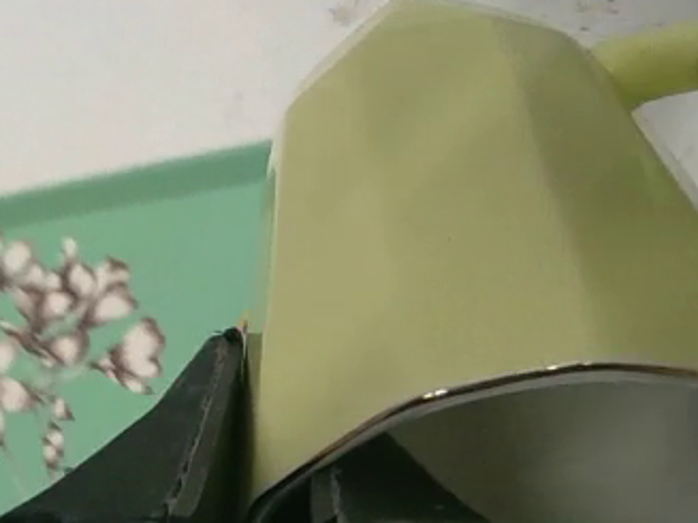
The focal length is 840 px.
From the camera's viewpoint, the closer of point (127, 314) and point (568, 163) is point (568, 163).
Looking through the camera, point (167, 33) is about 14.9 inches away.
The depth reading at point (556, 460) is 5.6 inches.
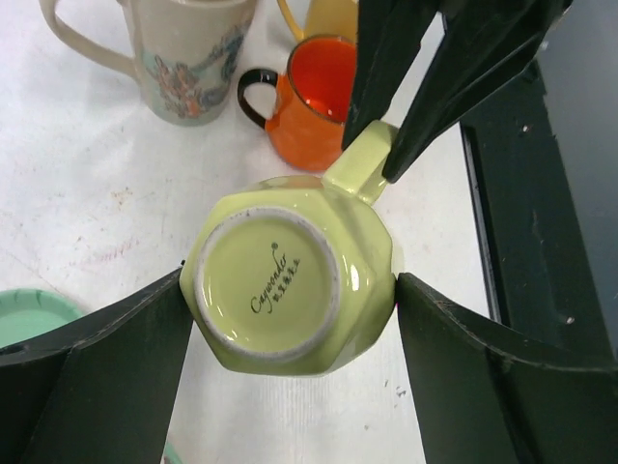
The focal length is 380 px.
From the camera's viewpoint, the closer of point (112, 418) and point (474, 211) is point (112, 418).
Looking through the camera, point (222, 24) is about 9.2 inches away.
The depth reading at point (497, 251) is 16.1 inches.
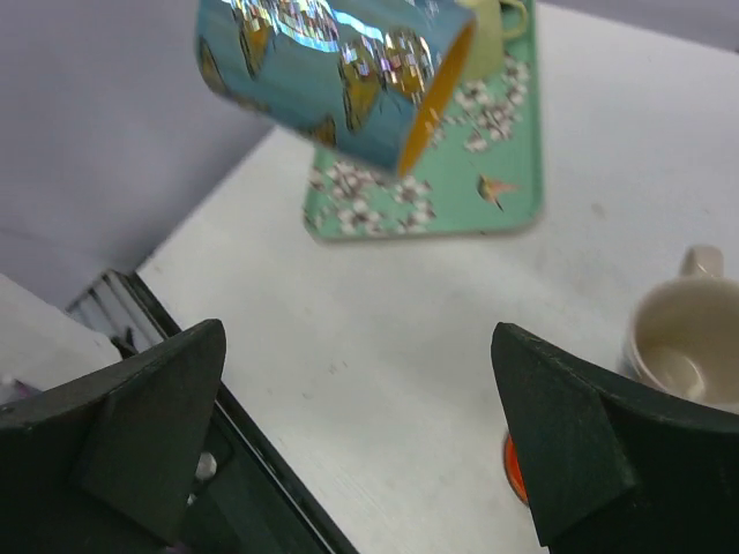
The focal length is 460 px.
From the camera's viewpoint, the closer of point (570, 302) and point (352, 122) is point (352, 122).
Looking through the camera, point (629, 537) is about 3.0 inches away.
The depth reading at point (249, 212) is 26.5 inches.
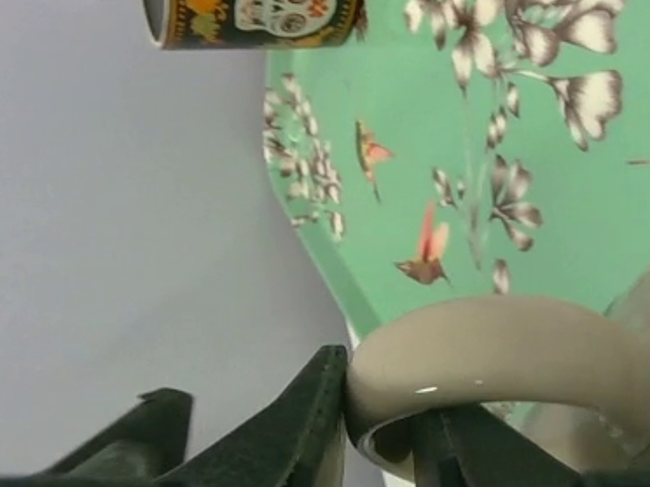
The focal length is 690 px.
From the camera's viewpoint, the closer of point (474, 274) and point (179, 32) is point (474, 274).
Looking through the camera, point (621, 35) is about 9.2 inches away.
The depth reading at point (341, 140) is 18.6 inches.
